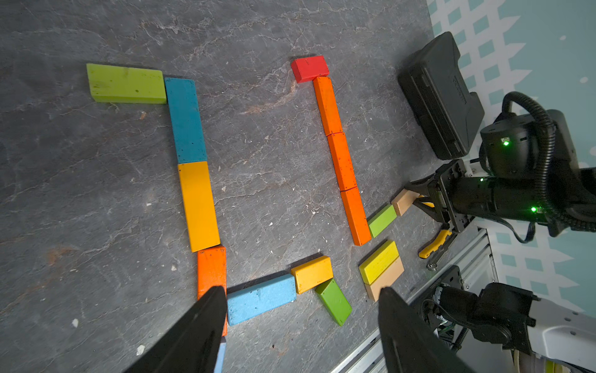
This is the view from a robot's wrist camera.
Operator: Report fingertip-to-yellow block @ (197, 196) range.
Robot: 0.178 meters from the fingertips.
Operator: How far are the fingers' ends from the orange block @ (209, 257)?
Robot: approx 0.167 meters
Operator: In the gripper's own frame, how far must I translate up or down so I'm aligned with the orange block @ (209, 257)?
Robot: The gripper's vertical error to the orange block @ (209, 257), expressed in its own frame, is 0.084 meters down.
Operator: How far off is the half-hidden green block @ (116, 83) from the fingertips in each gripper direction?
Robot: 0.180 meters left, 0.076 meters up and 0.160 meters forward in the gripper frame.
